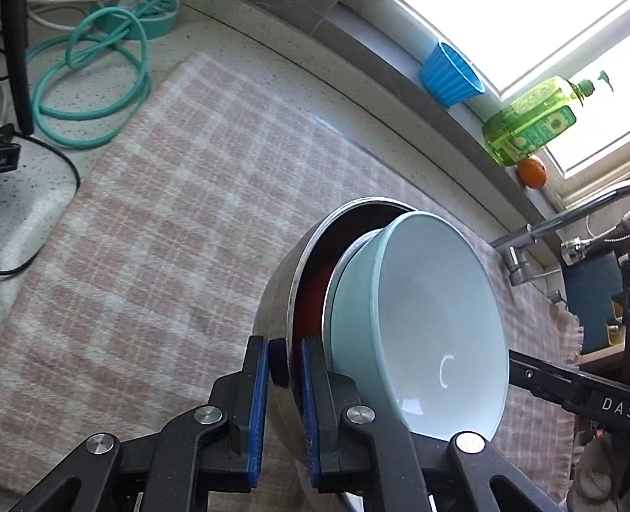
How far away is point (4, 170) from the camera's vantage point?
0.169 meters

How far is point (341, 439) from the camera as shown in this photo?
0.074m

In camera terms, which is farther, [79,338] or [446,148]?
[446,148]

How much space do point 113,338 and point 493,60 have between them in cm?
73.0

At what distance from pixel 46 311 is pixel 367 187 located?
0.339m

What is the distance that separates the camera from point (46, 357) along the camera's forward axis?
0.165 m

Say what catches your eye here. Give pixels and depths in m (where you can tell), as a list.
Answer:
- light blue bowl (432, 327): 0.165 m
- tripod (11, 15)
- faucet (555, 225): 0.468 m
- blue cup (449, 70): 0.461 m
- coiled teal cable (92, 67)
- green bottle (530, 122): 0.503 m

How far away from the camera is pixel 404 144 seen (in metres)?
0.561

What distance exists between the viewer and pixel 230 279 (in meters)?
0.262

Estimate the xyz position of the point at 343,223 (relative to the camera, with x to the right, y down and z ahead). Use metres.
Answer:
(0.012, -0.013, 0.144)

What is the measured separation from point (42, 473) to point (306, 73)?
555mm

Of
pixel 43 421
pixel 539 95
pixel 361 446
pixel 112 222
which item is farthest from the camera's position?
pixel 539 95

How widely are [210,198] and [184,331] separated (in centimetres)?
10.9

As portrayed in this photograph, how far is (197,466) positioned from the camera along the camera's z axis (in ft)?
0.200

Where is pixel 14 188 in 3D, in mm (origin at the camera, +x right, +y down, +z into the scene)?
(-239, -54, 204)

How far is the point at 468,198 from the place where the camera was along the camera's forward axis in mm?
632

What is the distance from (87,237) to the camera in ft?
0.680

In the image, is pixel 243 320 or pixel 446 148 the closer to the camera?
pixel 243 320
